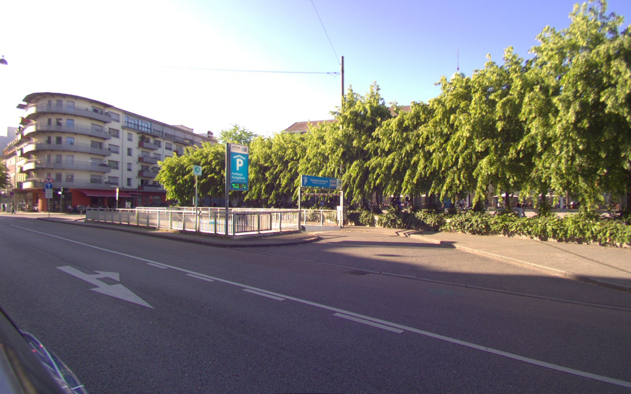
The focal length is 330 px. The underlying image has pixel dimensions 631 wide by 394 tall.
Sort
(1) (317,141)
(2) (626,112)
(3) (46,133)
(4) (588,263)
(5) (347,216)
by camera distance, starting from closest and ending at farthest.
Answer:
(4) (588,263)
(2) (626,112)
(5) (347,216)
(1) (317,141)
(3) (46,133)

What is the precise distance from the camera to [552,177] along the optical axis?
12.0 metres

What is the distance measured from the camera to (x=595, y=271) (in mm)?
7172

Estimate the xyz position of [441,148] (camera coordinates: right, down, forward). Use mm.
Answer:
(6197, -2199, 15518)

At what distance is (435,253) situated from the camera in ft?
33.4

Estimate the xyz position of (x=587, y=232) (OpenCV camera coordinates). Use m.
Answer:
(9.38, 1.20, 11.10)

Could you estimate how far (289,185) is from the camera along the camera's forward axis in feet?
88.8

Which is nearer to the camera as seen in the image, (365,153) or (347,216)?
(365,153)

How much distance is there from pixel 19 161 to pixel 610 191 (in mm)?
87322

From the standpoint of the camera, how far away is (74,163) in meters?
52.5

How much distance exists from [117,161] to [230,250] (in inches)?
2299

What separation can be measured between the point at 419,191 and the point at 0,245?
17.4 m

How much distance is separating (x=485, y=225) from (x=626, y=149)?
523cm

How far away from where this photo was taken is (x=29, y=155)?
54.6 meters

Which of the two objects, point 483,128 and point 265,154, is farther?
point 265,154

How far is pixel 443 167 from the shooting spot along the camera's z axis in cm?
1475

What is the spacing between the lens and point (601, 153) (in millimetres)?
10718

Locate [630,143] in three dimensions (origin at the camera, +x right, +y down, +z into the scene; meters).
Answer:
(9.55, -1.52, 9.78)

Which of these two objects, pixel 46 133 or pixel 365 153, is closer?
pixel 365 153

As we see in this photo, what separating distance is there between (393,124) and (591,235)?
31.2ft

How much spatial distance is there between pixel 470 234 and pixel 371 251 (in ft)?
21.0

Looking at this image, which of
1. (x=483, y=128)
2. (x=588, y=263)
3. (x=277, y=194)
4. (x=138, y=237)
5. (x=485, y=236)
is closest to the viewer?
(x=588, y=263)

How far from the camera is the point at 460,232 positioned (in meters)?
15.1
